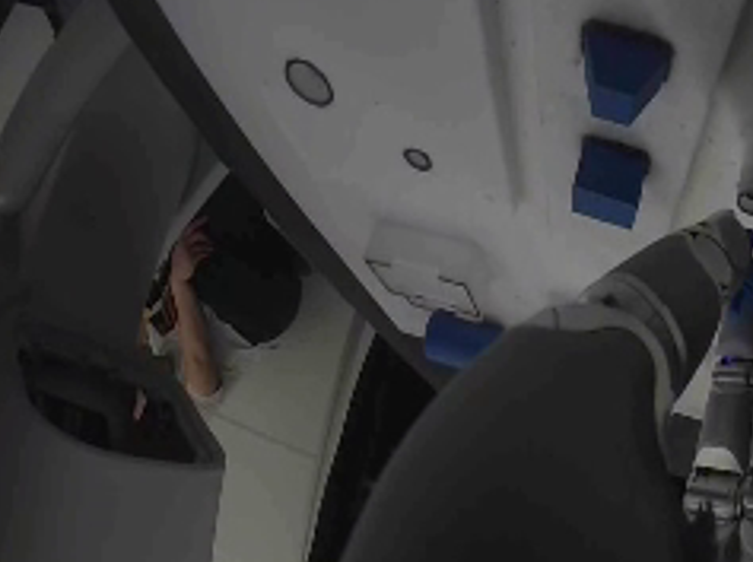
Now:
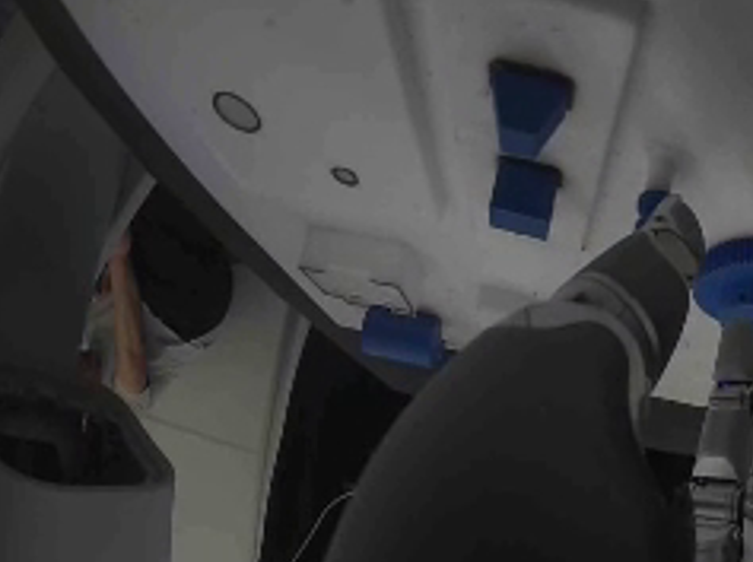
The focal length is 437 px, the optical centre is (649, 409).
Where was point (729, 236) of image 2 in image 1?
out of view
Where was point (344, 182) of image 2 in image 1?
[416, 166]
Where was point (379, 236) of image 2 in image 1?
[449, 231]
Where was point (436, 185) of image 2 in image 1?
[514, 173]
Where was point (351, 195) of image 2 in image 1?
[422, 181]
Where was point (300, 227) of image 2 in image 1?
[368, 218]
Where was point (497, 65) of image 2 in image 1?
[591, 27]
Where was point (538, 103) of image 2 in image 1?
[633, 72]
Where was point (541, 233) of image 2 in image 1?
[626, 227]
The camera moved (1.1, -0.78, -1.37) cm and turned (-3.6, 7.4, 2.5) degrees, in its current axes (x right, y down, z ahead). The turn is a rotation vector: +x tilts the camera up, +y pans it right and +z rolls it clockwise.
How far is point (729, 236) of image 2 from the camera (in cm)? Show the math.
Same point in image 1: out of view, so can't triangulate
Estimated depth ≈ 17.6 cm
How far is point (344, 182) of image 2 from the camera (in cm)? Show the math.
Same point in image 1: (416, 166)
Lens distortion: too large to triangulate
Estimated depth ≈ 15.3 cm
